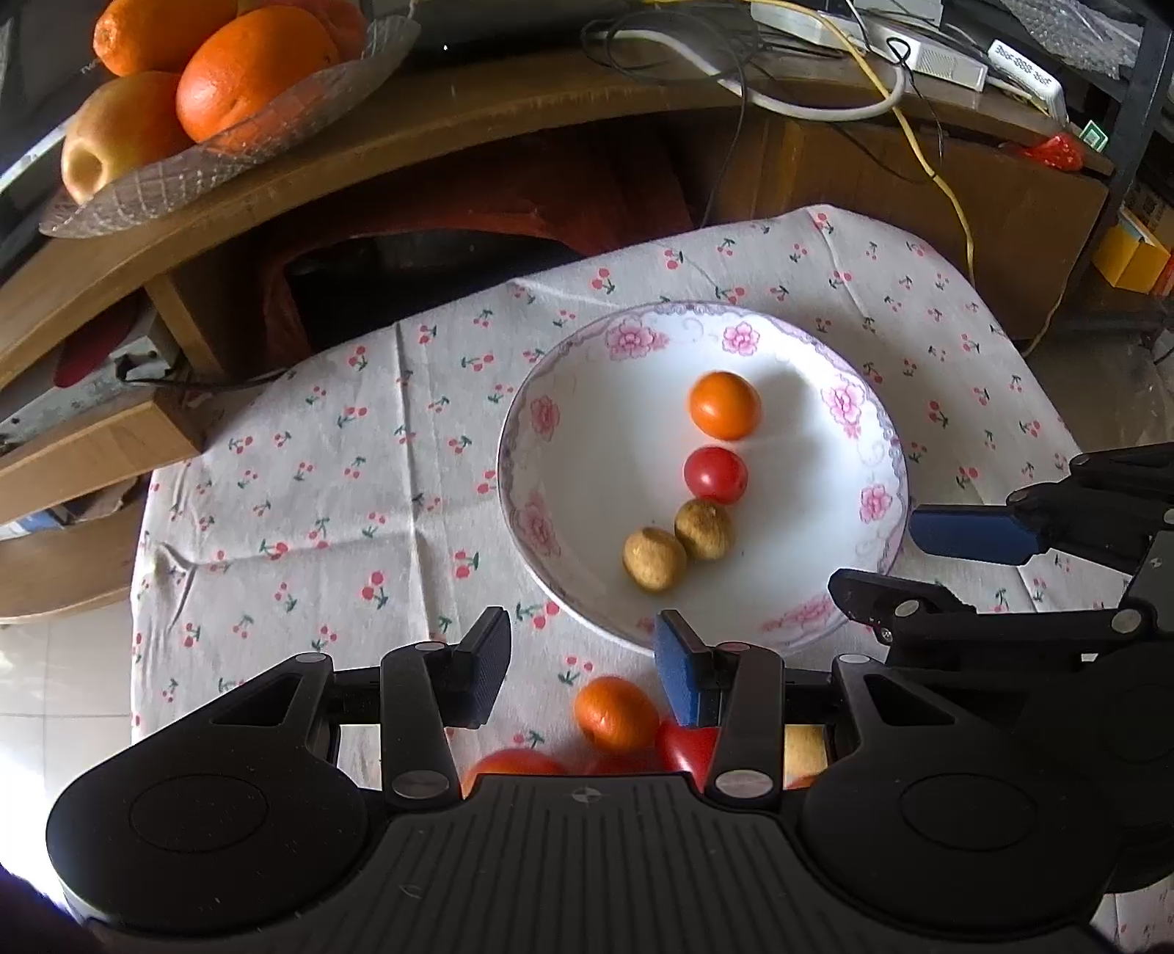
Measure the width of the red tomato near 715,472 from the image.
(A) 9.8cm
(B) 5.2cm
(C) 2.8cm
(C) 2.8cm
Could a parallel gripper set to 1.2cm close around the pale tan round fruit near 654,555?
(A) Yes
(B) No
(B) No
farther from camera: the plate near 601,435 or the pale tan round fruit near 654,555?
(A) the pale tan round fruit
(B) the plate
(B) the plate
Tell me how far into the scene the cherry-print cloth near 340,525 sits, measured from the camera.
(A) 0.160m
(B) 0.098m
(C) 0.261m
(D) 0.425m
(C) 0.261m
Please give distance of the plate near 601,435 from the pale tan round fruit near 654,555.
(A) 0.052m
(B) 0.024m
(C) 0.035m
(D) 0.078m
(D) 0.078m
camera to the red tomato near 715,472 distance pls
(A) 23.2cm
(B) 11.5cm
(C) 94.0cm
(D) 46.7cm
(A) 23.2cm
